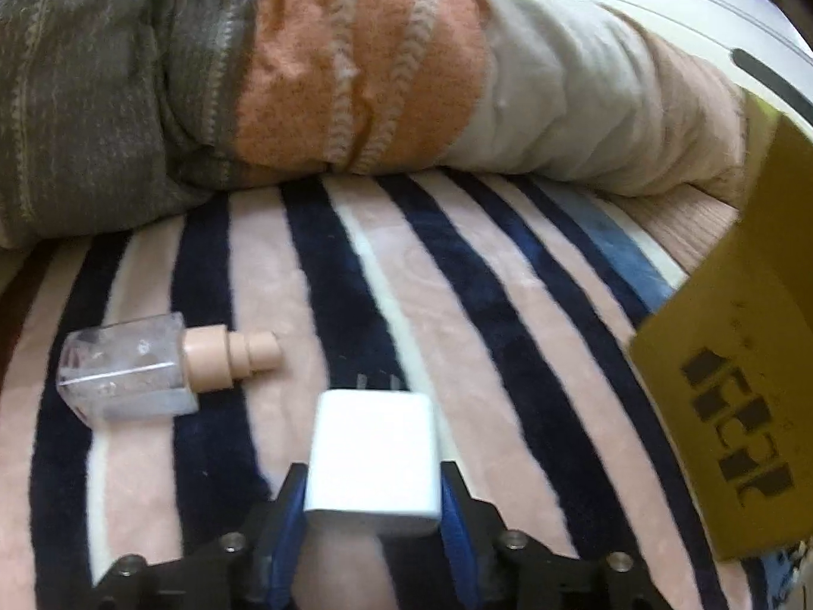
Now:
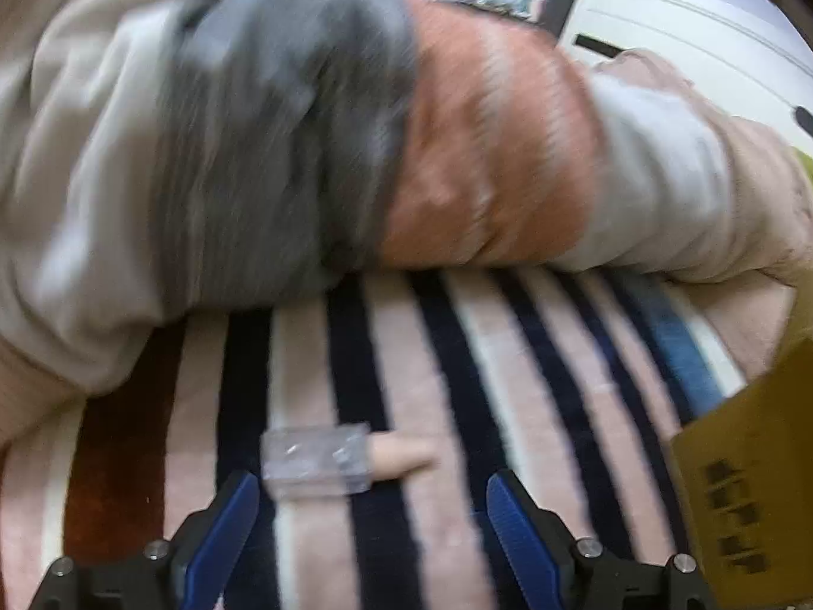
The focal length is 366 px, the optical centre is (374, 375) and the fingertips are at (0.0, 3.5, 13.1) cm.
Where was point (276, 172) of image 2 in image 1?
[107, 61]
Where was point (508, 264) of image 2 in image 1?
[397, 164]
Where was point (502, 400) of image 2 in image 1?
[384, 293]
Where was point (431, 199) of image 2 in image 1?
[282, 74]
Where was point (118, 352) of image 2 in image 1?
out of view
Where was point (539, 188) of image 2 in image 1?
[410, 54]
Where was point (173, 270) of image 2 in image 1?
[7, 175]
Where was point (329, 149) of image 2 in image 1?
[170, 48]
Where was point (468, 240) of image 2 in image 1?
[337, 126]
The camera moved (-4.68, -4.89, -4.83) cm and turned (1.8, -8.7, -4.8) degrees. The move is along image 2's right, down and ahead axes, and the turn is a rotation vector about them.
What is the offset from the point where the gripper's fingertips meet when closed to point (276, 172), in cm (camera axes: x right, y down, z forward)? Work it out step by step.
Match in image 1: (107, 61)
Lens distortion: too large to triangulate
Depth ≈ 14.6 cm
Right of the camera ≈ -4.5 cm
Down from the camera ≈ -9.4 cm
Offset = (right, down, depth) − fingertips = (-4.5, -9.4, 14.6) − (0.0, 3.5, 13.1) = (-4.5, -12.9, 1.5) cm
Between the fingers? no
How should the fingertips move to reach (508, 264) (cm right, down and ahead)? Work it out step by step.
Match in image 1: (397, 164)
Lens distortion: too large to triangulate
Depth ≈ 27.6 cm
Right of the camera ≈ 11.1 cm
Down from the camera ≈ -9.1 cm
Offset = (right, down, depth) − fingertips = (11.1, -9.1, 27.6) − (0.0, 3.5, 13.1) = (11.1, -12.6, 14.5) cm
Between the fingers? no
